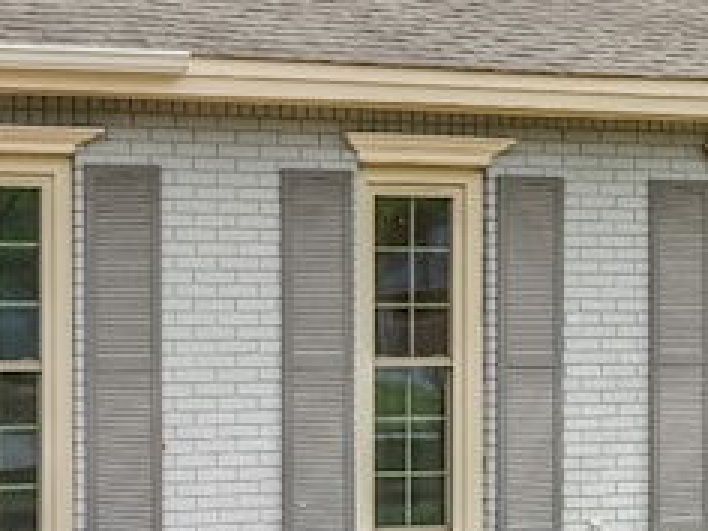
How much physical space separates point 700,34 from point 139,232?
11.6 feet

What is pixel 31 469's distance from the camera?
267 inches

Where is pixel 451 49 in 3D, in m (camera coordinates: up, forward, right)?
(1.10, 7.34, 0.49)

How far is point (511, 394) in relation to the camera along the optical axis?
7472 mm

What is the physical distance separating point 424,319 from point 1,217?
2.28 m

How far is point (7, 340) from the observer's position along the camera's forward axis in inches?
266

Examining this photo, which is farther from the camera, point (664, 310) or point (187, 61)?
point (664, 310)

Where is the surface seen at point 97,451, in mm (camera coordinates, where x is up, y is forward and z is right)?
(-894, 6702, -1234)

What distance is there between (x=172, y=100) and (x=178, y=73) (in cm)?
31

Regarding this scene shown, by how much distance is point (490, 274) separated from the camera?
750 centimetres

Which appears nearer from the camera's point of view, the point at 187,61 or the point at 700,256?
the point at 187,61

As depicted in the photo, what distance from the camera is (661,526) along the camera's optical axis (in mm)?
7750

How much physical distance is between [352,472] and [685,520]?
6.31 ft

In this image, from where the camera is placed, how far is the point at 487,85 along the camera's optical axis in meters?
7.16

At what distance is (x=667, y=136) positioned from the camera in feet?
25.8

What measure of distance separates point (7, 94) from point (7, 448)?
1705mm

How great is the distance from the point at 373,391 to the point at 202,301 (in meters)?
1.06

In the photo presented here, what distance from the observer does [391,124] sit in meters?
7.30

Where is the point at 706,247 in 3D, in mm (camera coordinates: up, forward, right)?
(91, 7886, 1899)

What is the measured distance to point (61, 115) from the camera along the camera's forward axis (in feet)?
22.0
